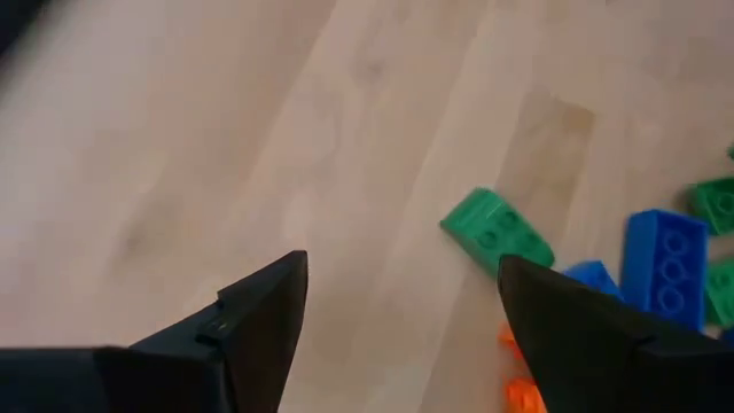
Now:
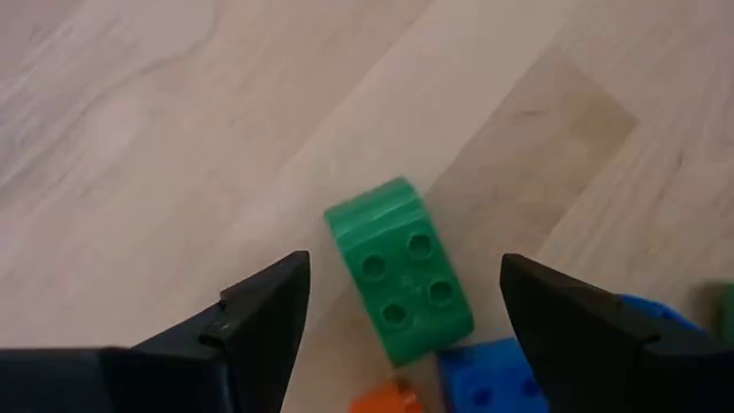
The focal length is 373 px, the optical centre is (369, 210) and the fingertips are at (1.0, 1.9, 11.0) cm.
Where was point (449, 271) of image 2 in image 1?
[530, 227]
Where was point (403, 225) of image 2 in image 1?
[493, 211]
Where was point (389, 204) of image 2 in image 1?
[480, 202]
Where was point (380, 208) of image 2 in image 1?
[476, 205]
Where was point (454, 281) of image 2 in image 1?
[535, 232]
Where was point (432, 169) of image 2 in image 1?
[491, 177]
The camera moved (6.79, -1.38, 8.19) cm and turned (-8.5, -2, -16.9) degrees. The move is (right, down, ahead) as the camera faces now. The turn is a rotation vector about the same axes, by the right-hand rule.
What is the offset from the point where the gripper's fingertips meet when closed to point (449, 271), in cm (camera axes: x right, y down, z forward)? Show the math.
Same point in image 1: (530, 227)
Lens distortion: small
With the camera's turn undone = (530, 227) rotated by (8.5, 2, 16.9) degrees = (541, 221)
Disparity in x = 541 - 449 = 92 px
Pixels from centre = 541 - 369 = 172 px
Depth = (focal length × move right - pixels from centre × move ahead) / disparity = (373 × 6.79 - 172 × 8.19) / 92 = (2532.67 - 1408.68) / 92 = 1123.99 / 92 = 12.2 cm
Right of the camera = (x - centre x) × depth / focal length = (449 - 369) × 12.2 / 373 = 2.6 cm
Down from the camera = (y - centre y) × depth / focal length = (271 - 210) × 12.2 / 373 = 2.0 cm
Offset = (right, down, depth) - fingertips = (2.6, 2.0, 12.2) - (1.0, 1.9, 11.0) = (1.6, 0.1, 1.2) cm
Is that point where the fingertips would close? maybe
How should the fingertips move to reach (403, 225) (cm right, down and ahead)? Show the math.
Same point in image 1: (493, 211)
Lens distortion: small
With the camera's turn undone = (493, 211) rotated by (8.5, 2, 16.9) degrees = (510, 195)
Disparity in x = 510 - 403 = 107 px
Pixels from centre = 510 - 369 = 141 px
Depth = (focal length × move right - pixels from centre × move ahead) / disparity = (373 × 6.79 - 141 × 8.19) / 107 = (2532.67 - 1154.79) / 107 = 1377.88 / 107 = 12.9 cm
Right of the camera = (x - centre x) × depth / focal length = (403 - 369) × 12.9 / 373 = 1.2 cm
Down from the camera = (y - centre y) × depth / focal length = (225 - 210) × 12.9 / 373 = 0.5 cm
Offset = (right, down, depth) - fingertips = (1.2, 0.5, 12.9) - (1.0, 1.9, 11.0) = (0.2, -1.4, 1.9) cm
Is that point where the fingertips would close? no
